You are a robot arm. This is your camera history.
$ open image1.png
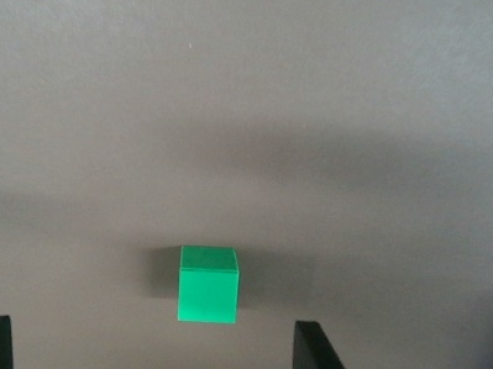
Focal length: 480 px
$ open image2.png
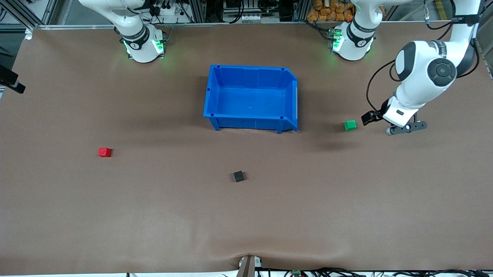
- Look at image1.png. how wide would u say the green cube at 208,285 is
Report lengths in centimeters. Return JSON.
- {"estimate_cm": 3.4}
